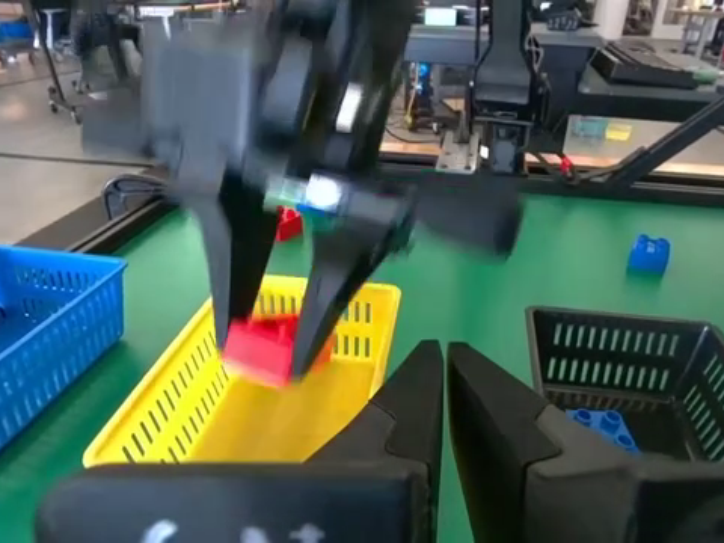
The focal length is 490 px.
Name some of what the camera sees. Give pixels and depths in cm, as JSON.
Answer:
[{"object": "yellow basket", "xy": [162, 430], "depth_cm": 25.2}]

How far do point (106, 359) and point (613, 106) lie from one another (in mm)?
913

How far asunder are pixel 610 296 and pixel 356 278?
0.298m

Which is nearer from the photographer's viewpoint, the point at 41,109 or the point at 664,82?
the point at 664,82

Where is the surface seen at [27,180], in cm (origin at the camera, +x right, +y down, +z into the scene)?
(-189.4, -51.9, 292.2)

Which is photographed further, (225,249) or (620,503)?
(225,249)

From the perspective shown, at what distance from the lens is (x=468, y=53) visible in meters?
0.948

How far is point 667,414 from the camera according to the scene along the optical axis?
286 mm

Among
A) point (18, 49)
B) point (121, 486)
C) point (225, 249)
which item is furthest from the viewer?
point (18, 49)

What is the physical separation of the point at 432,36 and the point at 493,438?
40.14 inches

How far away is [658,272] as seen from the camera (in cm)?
43.3

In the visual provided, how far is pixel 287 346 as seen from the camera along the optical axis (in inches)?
8.53

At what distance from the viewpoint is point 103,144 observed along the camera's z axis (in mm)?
206

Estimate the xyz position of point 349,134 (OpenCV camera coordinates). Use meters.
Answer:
(-0.004, -0.051, 0.183)

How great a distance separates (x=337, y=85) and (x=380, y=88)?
0.076 ft

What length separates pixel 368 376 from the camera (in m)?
0.320

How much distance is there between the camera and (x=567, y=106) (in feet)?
3.003

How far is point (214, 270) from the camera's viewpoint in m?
0.213
